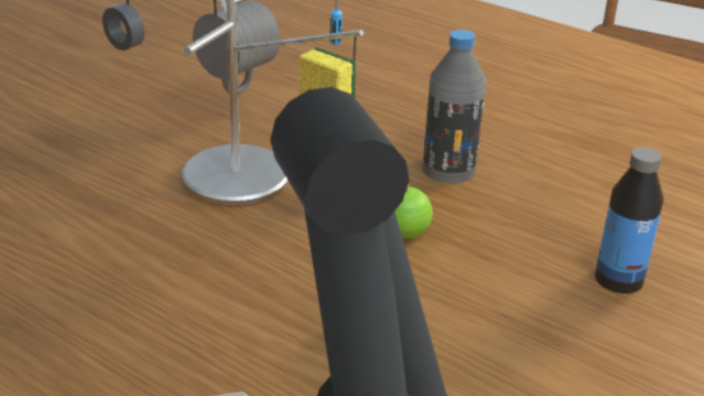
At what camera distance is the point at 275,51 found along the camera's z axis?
1321 millimetres

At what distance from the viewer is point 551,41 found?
166.6cm

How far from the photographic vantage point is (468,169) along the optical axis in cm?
127.2

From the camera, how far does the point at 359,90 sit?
148.9cm

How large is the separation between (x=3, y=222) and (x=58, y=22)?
1.961 ft

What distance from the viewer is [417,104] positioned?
1457 mm

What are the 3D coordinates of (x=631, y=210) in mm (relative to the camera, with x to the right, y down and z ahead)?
(289, 12, 1039)

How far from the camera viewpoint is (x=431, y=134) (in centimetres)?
125.4

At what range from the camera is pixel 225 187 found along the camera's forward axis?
122.2 cm

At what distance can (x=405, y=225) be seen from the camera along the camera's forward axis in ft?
3.719

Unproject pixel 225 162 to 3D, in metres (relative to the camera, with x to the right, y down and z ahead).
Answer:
(-0.160, -0.045, 1.270)
